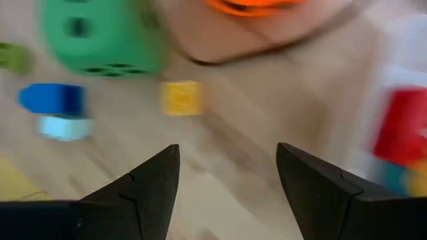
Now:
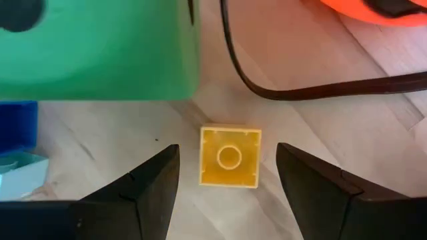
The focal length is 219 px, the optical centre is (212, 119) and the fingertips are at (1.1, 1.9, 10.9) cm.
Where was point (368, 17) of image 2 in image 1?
[238, 12]
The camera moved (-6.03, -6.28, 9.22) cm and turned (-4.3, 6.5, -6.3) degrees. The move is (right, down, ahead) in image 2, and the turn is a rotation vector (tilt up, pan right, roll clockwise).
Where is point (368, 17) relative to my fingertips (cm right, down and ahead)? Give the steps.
Match in image 1: (238, 12)
Lens distortion: small
With the camera's turn undone = (238, 12) rotated by (4.3, -6.5, 6.3) degrees = (226, -6)
Disparity in x = 226 − 368 = -142 px
Pixels from centre = 226 − 212 = 14 px
Depth = (focal length × move right − pixels from centre × move ahead) / disparity = (219 × (-6.03) − 14 × 9.22) / (-142) = (-1320.57 − 129.08) / (-142) = -1449.65 / (-142) = 10.2 cm
Right of the camera = (x − centre x) × depth / focal length = (368 − 212) × 10.2 / 219 = 7.3 cm
Down from the camera = (y − centre y) × depth / focal length = (17 − 119) × 10.2 / 219 = -4.8 cm
From the fingertips = (right, down, depth) − fingertips = (7.3, -4.8, 10.2) − (1.1, 1.9, 10.9) = (6.2, -6.7, -0.7) cm
Would the fingertips close on that exact spot? no
